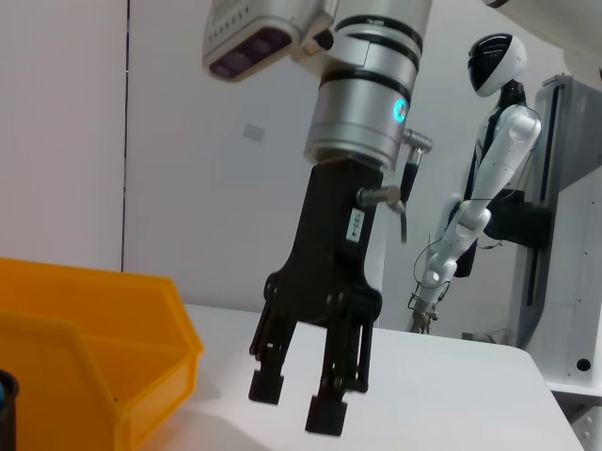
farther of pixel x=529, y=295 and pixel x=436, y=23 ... pixel x=436, y=23
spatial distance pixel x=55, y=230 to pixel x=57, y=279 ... 0.22 m
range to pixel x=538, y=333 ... 1.83 m
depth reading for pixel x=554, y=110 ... 1.86 m
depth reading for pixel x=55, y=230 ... 0.72 m
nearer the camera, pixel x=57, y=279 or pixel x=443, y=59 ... pixel x=57, y=279
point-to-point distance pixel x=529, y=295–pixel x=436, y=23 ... 1.11 m
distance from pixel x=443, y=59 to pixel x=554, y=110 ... 0.55 m
